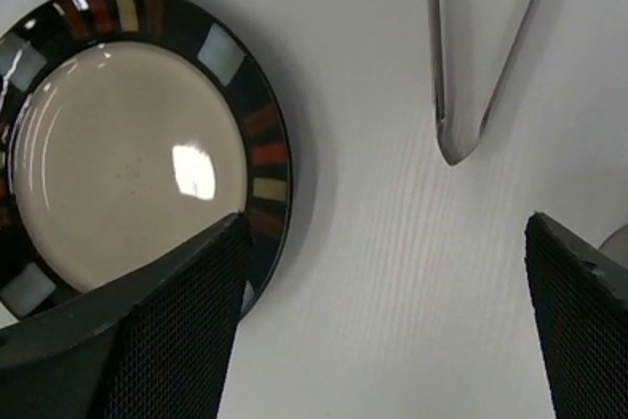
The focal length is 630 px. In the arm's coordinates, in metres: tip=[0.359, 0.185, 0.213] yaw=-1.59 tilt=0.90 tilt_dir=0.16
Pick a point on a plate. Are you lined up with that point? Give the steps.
Plate: at (120, 120)
Where the gripper would land if lowered vertically: (464, 178)
Error right in the picture: about -0.207 m
Error up in the picture: about 0.030 m
Picture right, in the arm's axes = (cos(yaw), sin(yaw)) = (cos(-1.59), sin(-1.59)) = (-0.019, -1.000)
Picture up, in the arm's axes = (-sin(yaw), cos(yaw)) = (1.000, -0.019)
Move = error right * picture right + error up * picture up = -0.207 * (-0.019, -1.000) + 0.030 * (1.000, -0.019) = (0.034, 0.206) m
New position = tip + move = (0.359, 0.185) + (0.034, 0.206) = (0.393, 0.391) m
Distance to move = sqrt(0.034^2 + 0.206^2) = 0.209 m
Lined up (within 0.02 m)? 0.209 >= 0.02, so no
